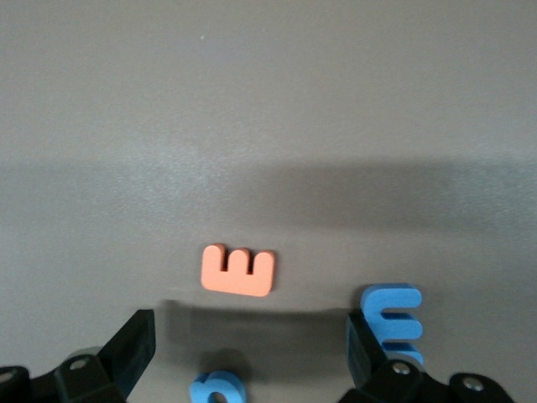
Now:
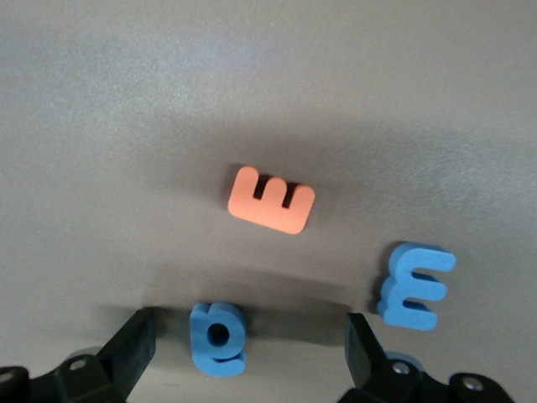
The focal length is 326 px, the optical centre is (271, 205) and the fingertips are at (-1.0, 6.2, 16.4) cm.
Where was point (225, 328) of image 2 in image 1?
[223, 396]
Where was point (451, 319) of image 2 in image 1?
[435, 356]
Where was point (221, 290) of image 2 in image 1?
[215, 358]
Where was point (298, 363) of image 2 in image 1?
out of view
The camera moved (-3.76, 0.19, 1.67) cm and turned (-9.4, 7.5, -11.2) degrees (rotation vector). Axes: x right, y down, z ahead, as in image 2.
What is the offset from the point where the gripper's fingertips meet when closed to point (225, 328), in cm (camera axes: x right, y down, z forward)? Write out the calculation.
Same point in image 1: (223, 396)
Lens distortion: small
Corrected for the turn = (223, 396) rotated by (9.4, -7.5, 11.2) degrees = (154, 319)
Parallax in x = 154 - 225 = -71 px
Pixels from centre = 154 - 271 = -117 px
Depth = (focal length * move right - pixels from centre * move ahead) / parallax = (326 * (-3.76) - (-117) * 1.67) / (-71) = (-1225.76 - (-195.39)) / (-71) = -1030.37 / (-71) = 14.5 cm
Right of the camera = (x - centre x) * depth / focal length = (225 - 271) * 14.5 / 326 = -2.0 cm
Down from the camera = (y - centre y) * depth / focal length = (328 - 205) * 14.5 / 326 = 5.5 cm
Offset = (right, down, depth) - fingertips = (-2.0, 5.5, 14.5) - (-1.0, 6.2, 16.4) = (-1.0, -0.7, -1.9) cm
Between the fingers? yes
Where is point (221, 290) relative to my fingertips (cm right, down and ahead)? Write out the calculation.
Same point in image 1: (215, 358)
Lens distortion: small
Corrected for the turn = (215, 358) rotated by (9.4, -7.5, 11.2) degrees = (151, 284)
Parallax in x = 151 - 221 = -70 px
Pixels from centre = 151 - 271 = -120 px
Depth = (focal length * move right - pixels from centre * move ahead) / parallax = (326 * (-3.76) - (-120) * 1.67) / (-70) = (-1225.76 - (-200.4)) / (-70) = -1025.36 / (-70) = 14.6 cm
Right of the camera = (x - centre x) * depth / focal length = (221 - 271) * 14.6 / 326 = -2.2 cm
Down from the camera = (y - centre y) * depth / focal length = (290 - 205) * 14.6 / 326 = 3.8 cm
Offset = (right, down, depth) - fingertips = (-2.2, 3.8, 14.6) - (-1.0, 6.2, 16.4) = (-1.2, -2.4, -1.8) cm
Between the fingers? no
